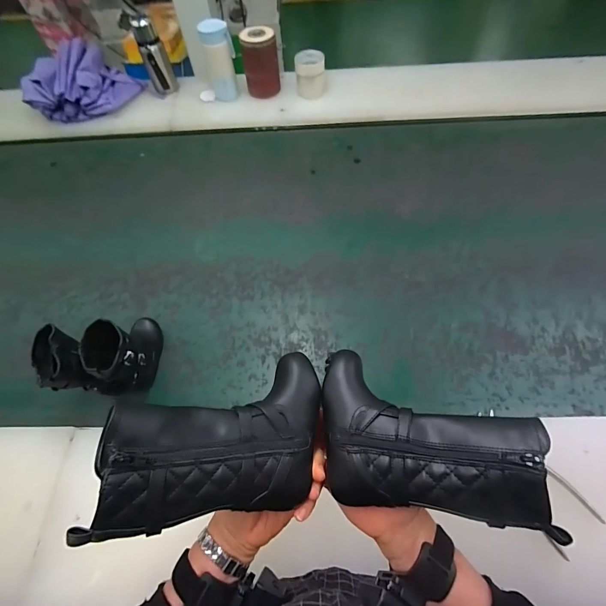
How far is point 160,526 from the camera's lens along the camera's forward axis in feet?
0.811

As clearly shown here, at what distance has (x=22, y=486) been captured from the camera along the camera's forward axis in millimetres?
541

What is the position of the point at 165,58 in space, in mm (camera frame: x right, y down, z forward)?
(-412, -731, 1005)

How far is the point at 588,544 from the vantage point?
0.465 m

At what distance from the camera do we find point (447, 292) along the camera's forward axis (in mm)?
732

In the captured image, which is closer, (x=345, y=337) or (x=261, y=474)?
(x=261, y=474)

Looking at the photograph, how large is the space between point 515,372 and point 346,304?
0.344 m

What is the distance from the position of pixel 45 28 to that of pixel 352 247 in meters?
1.277

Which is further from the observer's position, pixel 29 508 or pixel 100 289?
pixel 100 289

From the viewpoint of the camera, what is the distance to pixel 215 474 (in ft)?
0.882

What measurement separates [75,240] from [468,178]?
3.398 ft

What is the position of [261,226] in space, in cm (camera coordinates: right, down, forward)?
(-10.8, -19.7, 86.8)

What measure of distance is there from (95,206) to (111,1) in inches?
53.37

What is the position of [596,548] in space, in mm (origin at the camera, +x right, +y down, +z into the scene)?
(404, 338, 463)

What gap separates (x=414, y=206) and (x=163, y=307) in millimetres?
653

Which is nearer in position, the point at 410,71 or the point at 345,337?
the point at 345,337

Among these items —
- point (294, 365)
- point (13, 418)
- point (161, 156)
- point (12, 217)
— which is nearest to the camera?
point (294, 365)

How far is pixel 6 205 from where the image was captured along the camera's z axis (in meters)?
1.145

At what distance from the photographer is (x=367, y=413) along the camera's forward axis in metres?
0.311

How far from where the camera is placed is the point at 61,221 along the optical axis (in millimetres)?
832

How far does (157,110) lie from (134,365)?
2.666 feet

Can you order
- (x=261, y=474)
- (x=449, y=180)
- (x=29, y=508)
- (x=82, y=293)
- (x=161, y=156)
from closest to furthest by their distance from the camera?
(x=261, y=474), (x=29, y=508), (x=82, y=293), (x=449, y=180), (x=161, y=156)

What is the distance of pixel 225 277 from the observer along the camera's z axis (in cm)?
76.7
